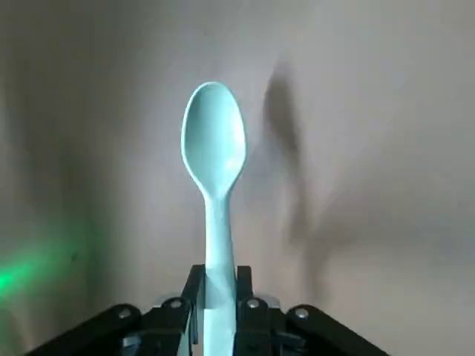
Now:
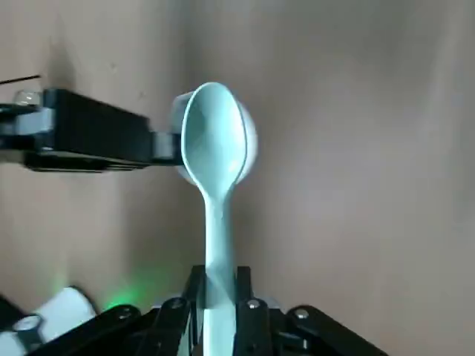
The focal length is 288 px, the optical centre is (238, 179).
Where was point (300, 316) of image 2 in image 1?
on the gripper
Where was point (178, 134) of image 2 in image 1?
moved
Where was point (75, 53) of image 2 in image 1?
out of view
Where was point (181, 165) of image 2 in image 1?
moved
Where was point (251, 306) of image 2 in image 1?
on the gripper
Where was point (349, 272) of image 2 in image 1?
hidden
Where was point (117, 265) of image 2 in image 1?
out of view
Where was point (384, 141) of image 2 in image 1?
[352, 134]
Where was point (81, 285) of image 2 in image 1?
out of view
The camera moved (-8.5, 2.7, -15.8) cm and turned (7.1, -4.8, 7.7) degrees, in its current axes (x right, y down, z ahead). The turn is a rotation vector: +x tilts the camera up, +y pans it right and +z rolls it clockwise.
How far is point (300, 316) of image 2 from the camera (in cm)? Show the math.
Match in image 1: it moves with the camera, so can't triangulate
Estimated depth ~ 10.0 cm
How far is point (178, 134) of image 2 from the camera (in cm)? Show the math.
Match in image 1: it moved, so can't triangulate
Estimated depth ~ 20.7 cm
